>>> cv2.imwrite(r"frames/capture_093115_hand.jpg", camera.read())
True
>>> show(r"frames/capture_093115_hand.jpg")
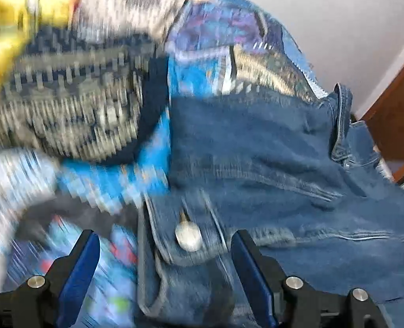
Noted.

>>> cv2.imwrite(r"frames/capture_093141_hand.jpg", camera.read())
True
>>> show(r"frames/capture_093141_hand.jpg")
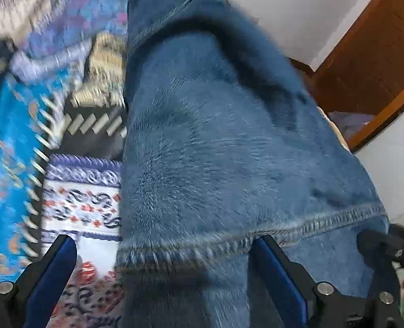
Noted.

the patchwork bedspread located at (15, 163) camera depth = 138 millimetres.
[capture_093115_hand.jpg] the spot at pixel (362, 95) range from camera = 1881 millimetres.
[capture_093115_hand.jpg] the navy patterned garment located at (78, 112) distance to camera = 235 millimetres.
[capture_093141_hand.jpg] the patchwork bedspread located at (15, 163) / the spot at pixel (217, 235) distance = 149 millimetres.
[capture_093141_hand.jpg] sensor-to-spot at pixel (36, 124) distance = 147 millimetres.
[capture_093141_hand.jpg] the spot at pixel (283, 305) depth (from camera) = 76 millimetres.
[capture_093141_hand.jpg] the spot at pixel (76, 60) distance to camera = 195 millimetres.
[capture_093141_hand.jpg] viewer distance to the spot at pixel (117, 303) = 132 millimetres.
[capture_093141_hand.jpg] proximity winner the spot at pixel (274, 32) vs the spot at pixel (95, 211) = The spot at pixel (95, 211).
